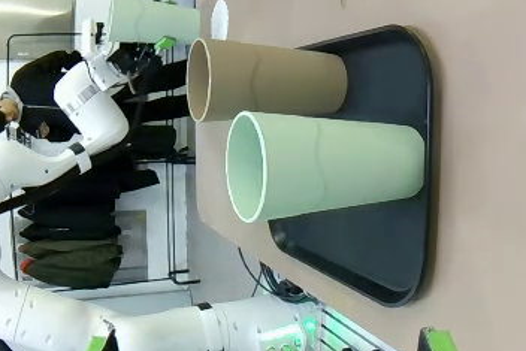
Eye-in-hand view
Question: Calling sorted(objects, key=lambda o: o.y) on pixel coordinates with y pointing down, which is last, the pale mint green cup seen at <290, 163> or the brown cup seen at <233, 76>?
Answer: the pale mint green cup

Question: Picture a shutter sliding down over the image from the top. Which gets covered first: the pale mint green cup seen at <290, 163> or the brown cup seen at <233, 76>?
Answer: the brown cup

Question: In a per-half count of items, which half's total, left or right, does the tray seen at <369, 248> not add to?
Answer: left

